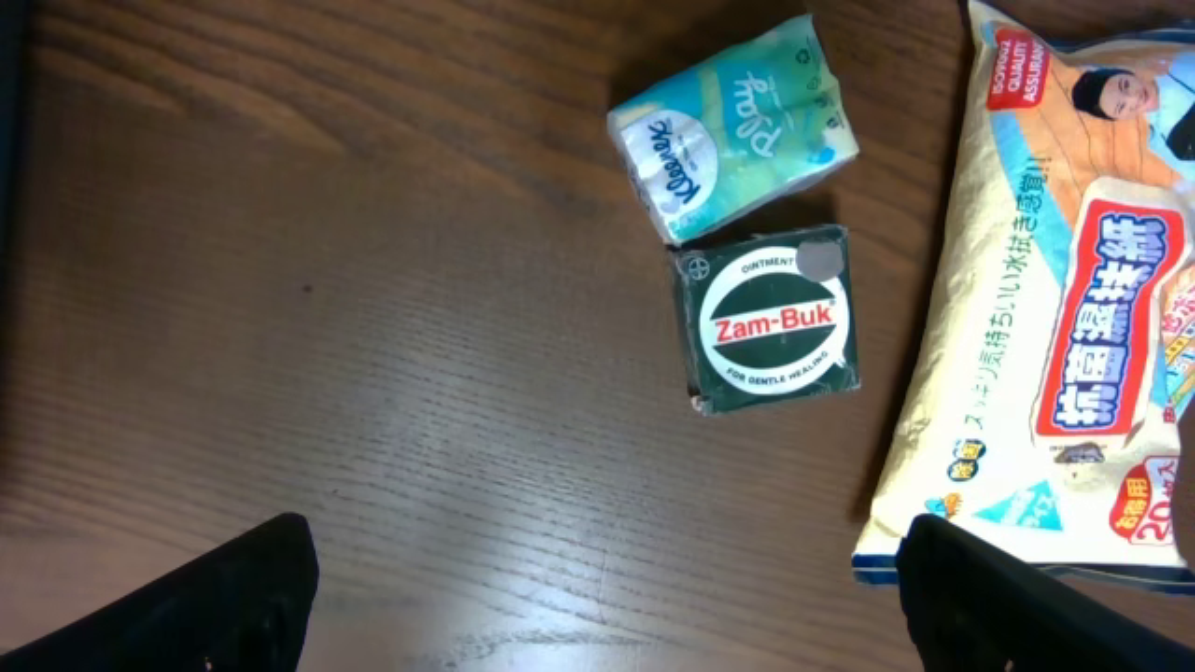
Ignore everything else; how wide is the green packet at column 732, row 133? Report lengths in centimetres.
5.1cm

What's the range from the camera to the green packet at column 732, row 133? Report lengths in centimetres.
20.3cm

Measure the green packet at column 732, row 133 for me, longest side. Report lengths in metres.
0.076m

